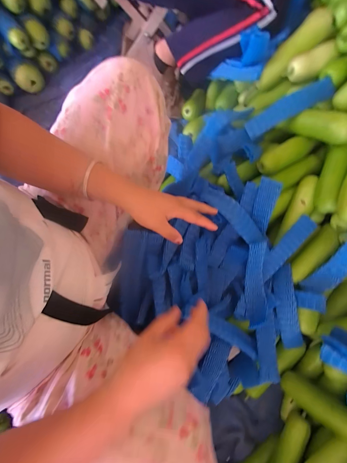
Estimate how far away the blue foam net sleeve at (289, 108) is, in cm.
55.9
